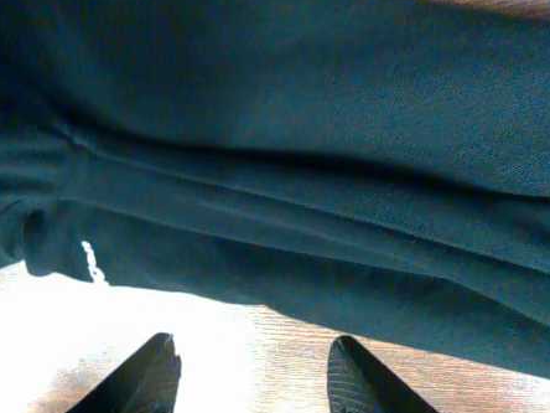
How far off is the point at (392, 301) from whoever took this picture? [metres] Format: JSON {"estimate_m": 0.173}
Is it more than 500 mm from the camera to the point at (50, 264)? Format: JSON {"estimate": false}
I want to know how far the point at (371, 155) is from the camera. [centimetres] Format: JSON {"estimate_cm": 15.1}
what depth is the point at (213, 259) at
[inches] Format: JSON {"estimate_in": 7.5}
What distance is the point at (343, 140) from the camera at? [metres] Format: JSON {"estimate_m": 0.151}
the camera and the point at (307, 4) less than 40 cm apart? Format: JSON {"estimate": true}
